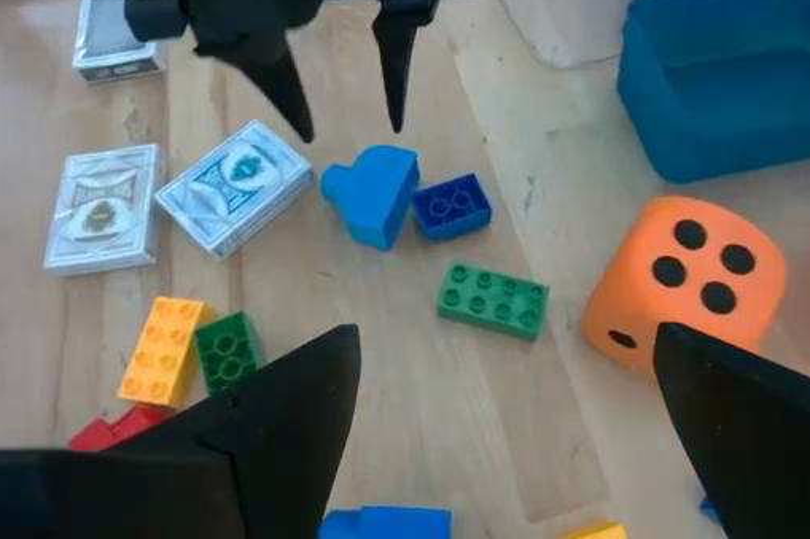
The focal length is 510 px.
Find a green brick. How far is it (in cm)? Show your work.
Pixel: (494, 299)
Opposite edges: (440, 286), (545, 314)
Size in pixels = sqrt((545 - 440)^2 + (314 - 286)^2) = 109 px
True size: about 6.5 cm
Depth = focal length * true size / size in pixels = 510 * 6.5 / 109 = 30.4 cm
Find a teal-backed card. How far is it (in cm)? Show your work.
Pixel: (234, 186)
Opposite edges: (184, 230), (287, 145)
Size in pixels = sqrt((287 - 184)^2 + (230 - 145)^2) = 134 px
True size: about 9.1 cm
Depth = focal length * true size / size in pixels = 510 * 9.1 / 134 = 34.6 cm
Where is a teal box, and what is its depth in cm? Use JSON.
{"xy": [772, 64], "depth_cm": 41.2}
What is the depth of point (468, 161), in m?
0.381
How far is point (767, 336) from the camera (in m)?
0.316
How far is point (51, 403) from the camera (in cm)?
31.2
